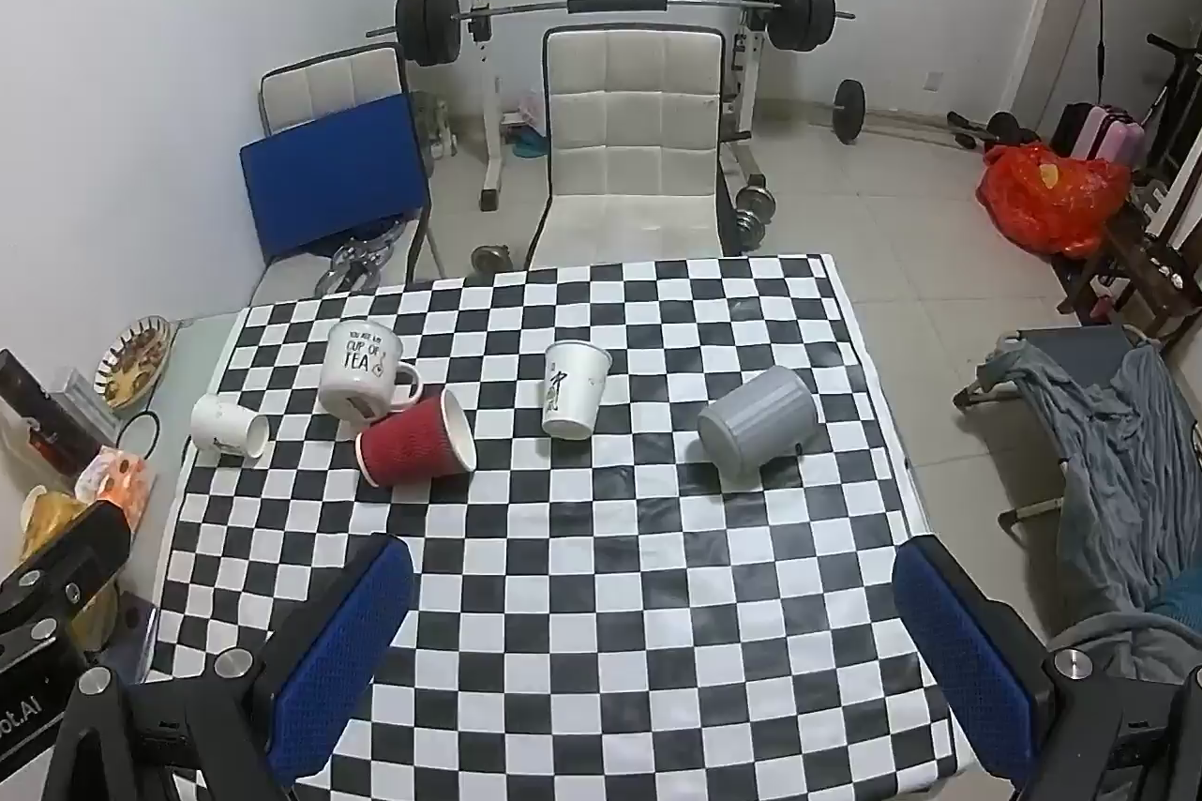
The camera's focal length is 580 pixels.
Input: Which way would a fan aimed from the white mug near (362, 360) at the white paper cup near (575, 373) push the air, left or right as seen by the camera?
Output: right
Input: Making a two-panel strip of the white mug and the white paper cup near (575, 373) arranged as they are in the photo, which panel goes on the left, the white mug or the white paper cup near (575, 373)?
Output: the white mug
